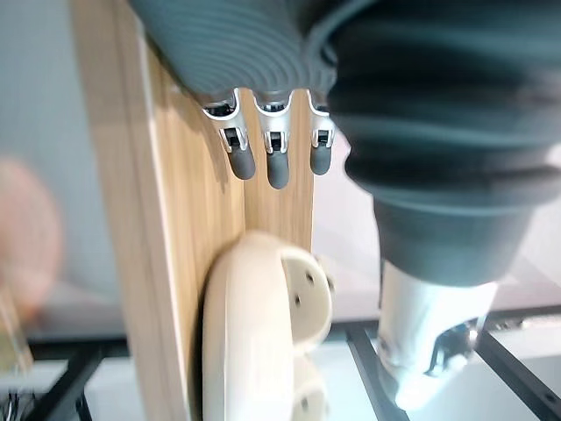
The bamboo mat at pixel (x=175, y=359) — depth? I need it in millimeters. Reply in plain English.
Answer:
I can't find the bamboo mat in this picture.
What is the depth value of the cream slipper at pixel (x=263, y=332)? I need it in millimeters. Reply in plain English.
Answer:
Looking through the camera, the cream slipper at pixel (x=263, y=332) is about 101 millimeters away.
